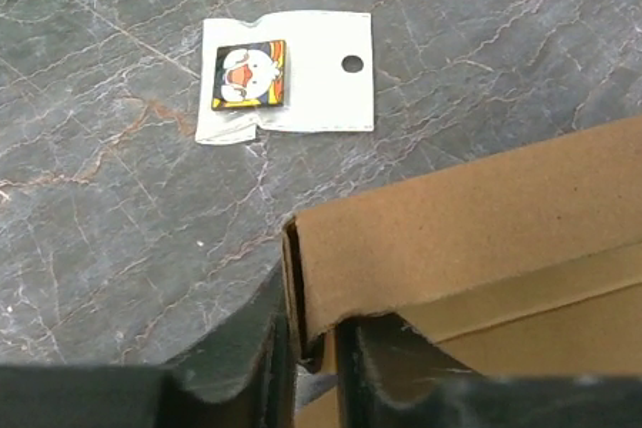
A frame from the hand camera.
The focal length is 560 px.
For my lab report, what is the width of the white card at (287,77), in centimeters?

approximately 6.3 cm

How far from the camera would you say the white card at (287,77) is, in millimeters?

approximately 201 mm

